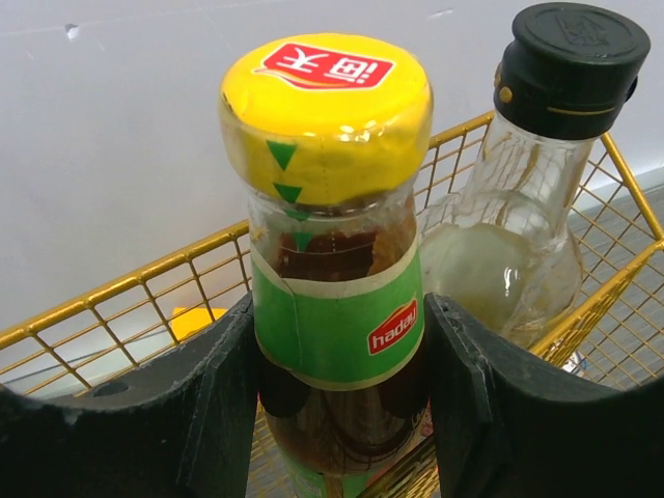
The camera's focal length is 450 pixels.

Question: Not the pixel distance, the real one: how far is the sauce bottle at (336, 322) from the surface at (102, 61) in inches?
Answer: Measured in 3D, the distance from the sauce bottle at (336, 322) to the surface at (102, 61) is 7.8 inches.

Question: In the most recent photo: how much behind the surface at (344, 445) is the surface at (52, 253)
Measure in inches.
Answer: The depth offset of the surface at (52, 253) relative to the surface at (344, 445) is 7.1 inches.

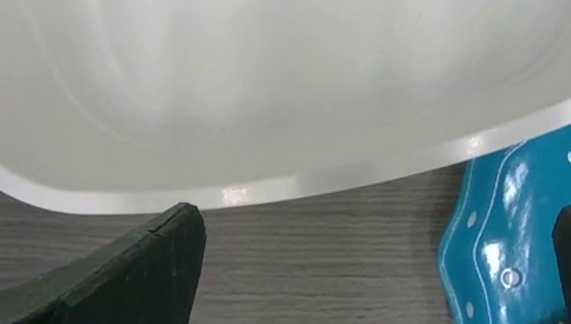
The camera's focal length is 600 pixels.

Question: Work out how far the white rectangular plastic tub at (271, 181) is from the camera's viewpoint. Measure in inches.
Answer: From the look of it, the white rectangular plastic tub at (271, 181) is 8.2 inches from the camera.

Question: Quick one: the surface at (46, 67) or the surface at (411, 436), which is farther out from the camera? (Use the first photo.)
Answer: Depth comparison of the surface at (411, 436) and the surface at (46, 67): the farther is the surface at (46, 67).

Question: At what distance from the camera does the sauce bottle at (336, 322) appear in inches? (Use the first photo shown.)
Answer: The sauce bottle at (336, 322) sits 3.7 inches from the camera.

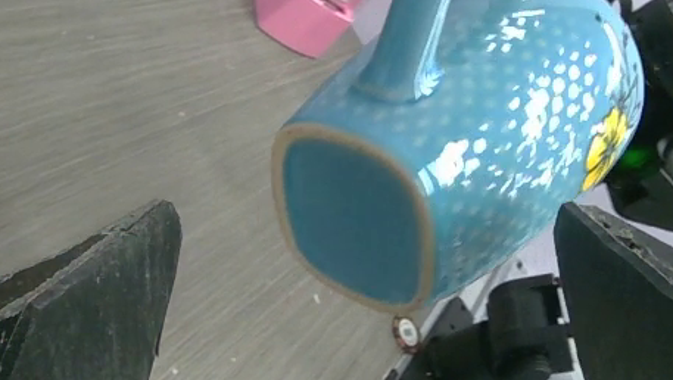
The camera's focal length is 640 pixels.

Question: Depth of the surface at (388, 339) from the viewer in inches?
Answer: The distance from the camera to the surface at (388, 339) comes out to 24.1 inches.

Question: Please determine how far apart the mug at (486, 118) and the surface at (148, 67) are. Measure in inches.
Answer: The 3D distance between the mug at (486, 118) and the surface at (148, 67) comes to 17.4 inches.

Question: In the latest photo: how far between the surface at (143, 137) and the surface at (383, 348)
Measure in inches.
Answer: The estimated distance from the surface at (383, 348) to the surface at (143, 137) is 11.3 inches.

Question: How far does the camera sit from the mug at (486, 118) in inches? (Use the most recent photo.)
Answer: Relative to the camera, the mug at (486, 118) sits at a depth of 5.7 inches.

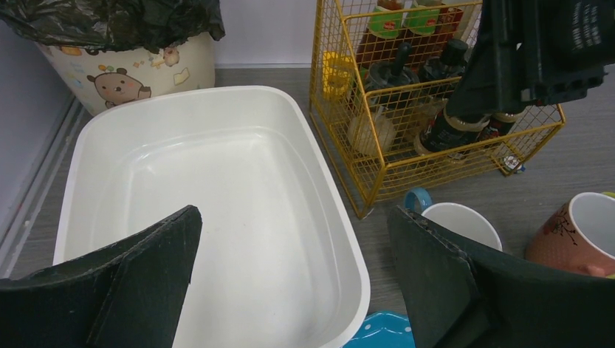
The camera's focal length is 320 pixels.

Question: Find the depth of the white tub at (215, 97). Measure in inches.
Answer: Along the camera's viewing axis, the white tub at (215, 97) is 17.5 inches out.

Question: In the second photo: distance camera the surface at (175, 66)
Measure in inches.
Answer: The camera sees the surface at (175, 66) at a depth of 11.6 inches.

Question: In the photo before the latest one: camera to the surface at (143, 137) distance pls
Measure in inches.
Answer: The estimated depth of the surface at (143, 137) from the camera is 19.7 inches.

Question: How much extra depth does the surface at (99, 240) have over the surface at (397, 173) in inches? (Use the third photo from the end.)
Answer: The range offset of the surface at (99, 240) beyond the surface at (397, 173) is 4.4 inches.

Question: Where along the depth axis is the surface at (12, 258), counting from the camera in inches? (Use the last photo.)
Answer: From where the picture was taken, the surface at (12, 258) is about 14.5 inches away.

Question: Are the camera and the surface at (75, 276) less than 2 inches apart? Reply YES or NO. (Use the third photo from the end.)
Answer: NO.

